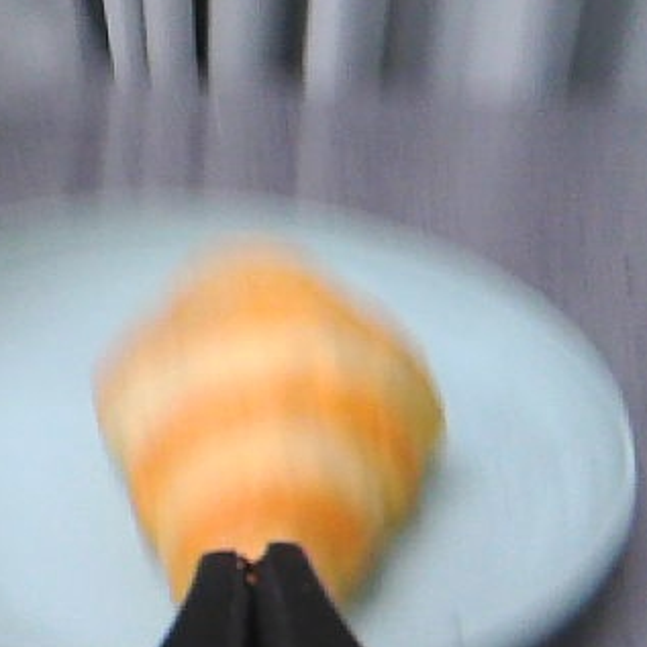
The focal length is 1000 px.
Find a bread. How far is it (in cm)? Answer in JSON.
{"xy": [268, 413], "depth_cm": 21.3}
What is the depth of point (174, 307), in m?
0.248
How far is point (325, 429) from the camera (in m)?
0.214
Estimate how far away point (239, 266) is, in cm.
25.4
